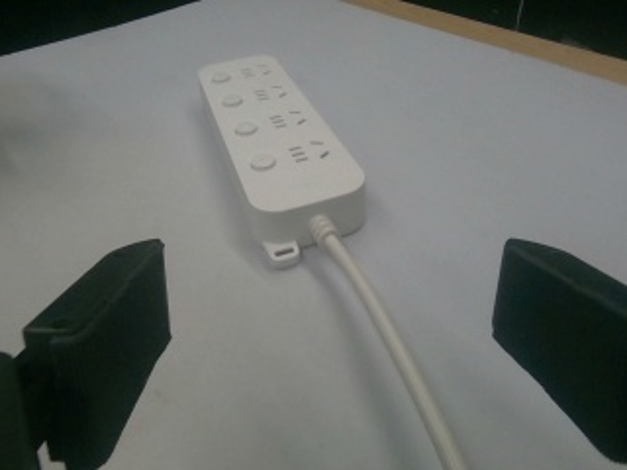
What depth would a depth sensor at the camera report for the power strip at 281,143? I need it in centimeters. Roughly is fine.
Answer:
26 cm
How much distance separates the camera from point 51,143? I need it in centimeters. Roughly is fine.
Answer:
33 cm
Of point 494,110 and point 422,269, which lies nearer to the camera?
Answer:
Point 422,269
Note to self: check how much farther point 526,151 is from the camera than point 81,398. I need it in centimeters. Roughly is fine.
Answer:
24 cm
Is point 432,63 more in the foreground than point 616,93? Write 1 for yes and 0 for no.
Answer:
0
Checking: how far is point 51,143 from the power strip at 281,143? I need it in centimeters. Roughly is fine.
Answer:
21 cm
